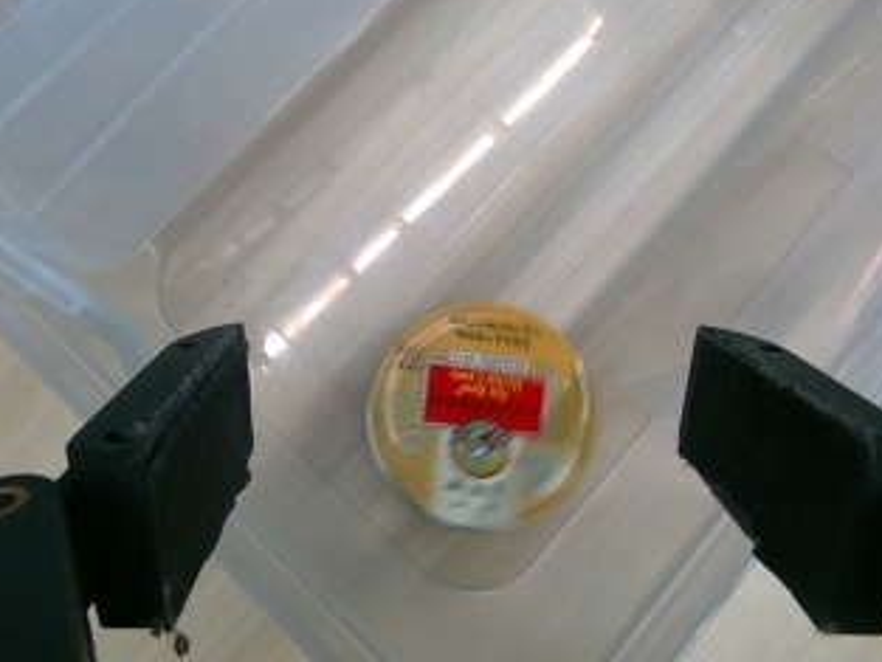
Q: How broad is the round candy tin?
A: 6.7 cm
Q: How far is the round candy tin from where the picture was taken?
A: 18.9 cm
